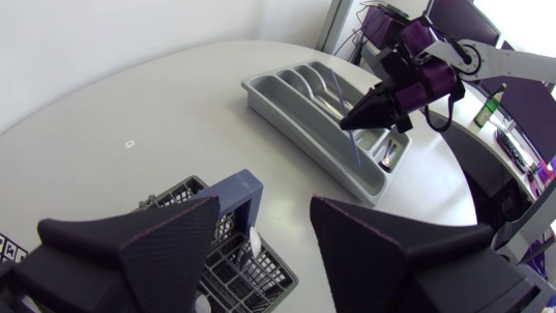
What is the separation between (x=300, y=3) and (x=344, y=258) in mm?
1093

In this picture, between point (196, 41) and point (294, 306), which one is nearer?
point (294, 306)

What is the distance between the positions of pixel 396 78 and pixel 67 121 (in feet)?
2.039

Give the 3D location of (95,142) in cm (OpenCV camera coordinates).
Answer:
(-34.3, -2.2, 34.6)

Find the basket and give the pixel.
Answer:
[254,285]

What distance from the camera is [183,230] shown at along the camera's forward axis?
0.074 m

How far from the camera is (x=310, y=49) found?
0.824 meters

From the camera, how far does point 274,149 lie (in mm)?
448

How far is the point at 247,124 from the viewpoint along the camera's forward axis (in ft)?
1.556

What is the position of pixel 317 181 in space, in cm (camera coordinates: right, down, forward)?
(7.2, 4.7, 42.3)

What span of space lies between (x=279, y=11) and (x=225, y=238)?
0.934m

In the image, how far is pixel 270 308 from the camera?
0.548 ft

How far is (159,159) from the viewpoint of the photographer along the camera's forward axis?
368mm

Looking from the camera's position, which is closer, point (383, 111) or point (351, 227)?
point (351, 227)

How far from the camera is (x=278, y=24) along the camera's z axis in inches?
35.13

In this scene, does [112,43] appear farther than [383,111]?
Yes

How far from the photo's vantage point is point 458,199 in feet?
1.627

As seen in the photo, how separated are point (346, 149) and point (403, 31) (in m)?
0.256
